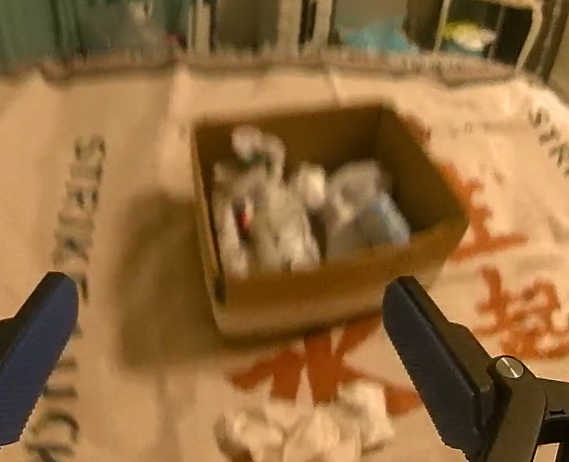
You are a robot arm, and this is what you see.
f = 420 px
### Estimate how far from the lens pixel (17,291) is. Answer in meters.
0.340 m.

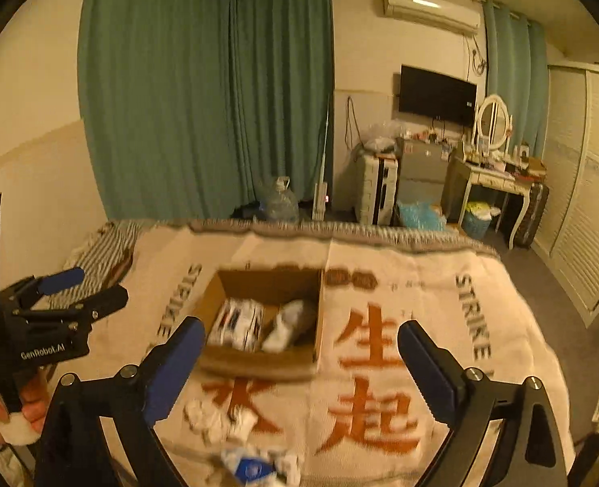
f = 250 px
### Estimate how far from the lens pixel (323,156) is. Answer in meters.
2.126 m.

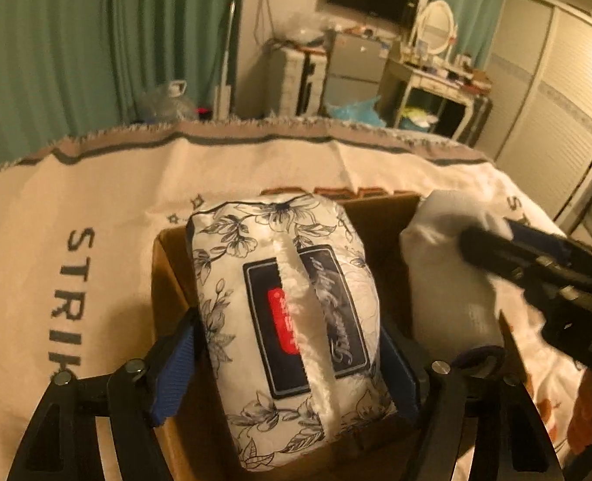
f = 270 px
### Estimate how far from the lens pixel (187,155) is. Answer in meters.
0.334 m.

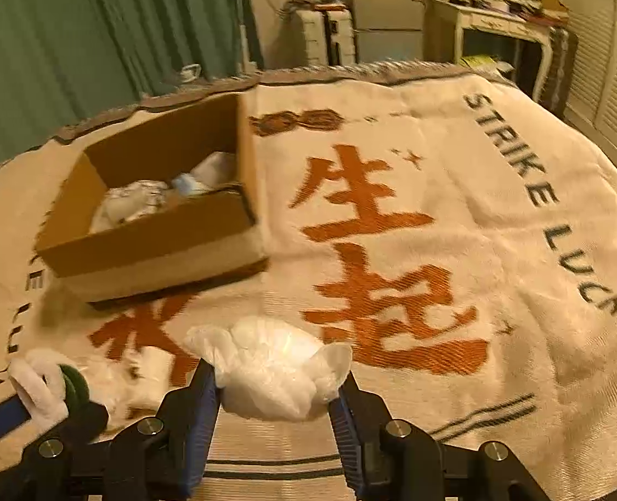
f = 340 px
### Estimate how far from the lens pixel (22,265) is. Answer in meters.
0.385 m.

